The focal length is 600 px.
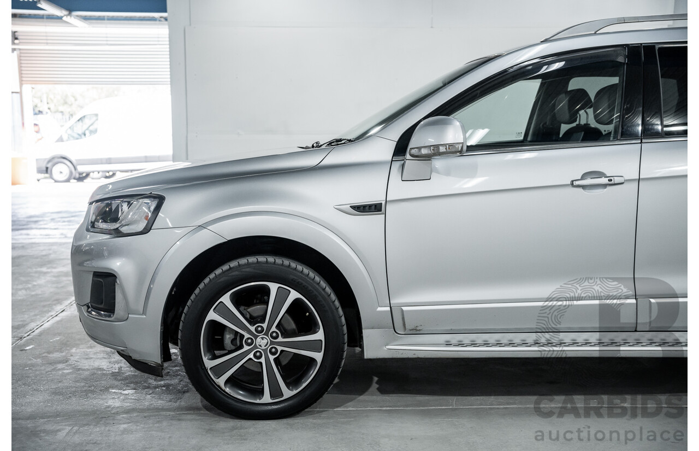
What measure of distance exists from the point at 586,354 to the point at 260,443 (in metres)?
1.38

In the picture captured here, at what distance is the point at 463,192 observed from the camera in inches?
95.6

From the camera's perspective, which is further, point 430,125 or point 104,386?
point 104,386

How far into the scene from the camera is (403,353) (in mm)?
2516

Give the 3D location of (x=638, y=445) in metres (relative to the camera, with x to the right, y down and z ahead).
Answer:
(1.13, 0.86, 2.36)

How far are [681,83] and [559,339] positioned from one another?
121cm

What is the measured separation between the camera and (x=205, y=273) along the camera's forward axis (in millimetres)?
2611

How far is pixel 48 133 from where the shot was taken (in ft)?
70.8

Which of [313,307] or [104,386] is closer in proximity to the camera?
[313,307]

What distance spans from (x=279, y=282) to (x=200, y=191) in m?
0.51

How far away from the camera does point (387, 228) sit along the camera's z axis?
8.01ft

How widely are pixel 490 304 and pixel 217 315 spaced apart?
3.69ft

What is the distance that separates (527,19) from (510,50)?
12.1 feet

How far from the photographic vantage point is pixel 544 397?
288 centimetres

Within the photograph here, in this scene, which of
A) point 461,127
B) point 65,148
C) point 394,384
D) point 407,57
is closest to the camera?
point 461,127

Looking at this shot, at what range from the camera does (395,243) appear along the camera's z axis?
245cm

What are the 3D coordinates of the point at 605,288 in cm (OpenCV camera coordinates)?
(104, 25, 244)

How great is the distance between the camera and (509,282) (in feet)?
8.05

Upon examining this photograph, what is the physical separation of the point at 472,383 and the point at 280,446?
1.13 metres

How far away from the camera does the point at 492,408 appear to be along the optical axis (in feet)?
9.03

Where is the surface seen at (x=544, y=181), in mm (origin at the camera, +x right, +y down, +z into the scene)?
(785, -178, 2426)

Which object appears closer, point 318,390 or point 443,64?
point 318,390

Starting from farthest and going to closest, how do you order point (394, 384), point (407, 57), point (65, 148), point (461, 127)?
point (65, 148) > point (407, 57) > point (394, 384) > point (461, 127)
